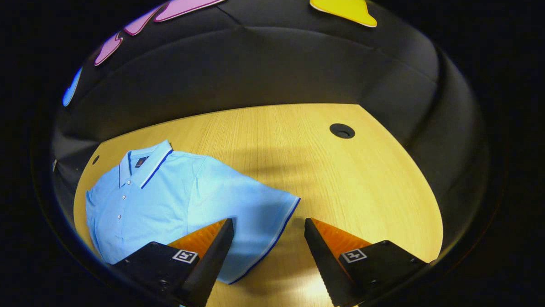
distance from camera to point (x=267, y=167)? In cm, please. 21.2cm
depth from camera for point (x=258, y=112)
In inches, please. 13.5in
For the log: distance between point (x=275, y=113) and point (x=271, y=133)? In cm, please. 8.5cm
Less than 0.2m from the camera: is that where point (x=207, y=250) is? yes
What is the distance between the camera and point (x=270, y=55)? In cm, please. 23.5cm
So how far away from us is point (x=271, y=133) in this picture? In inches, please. 10.9in
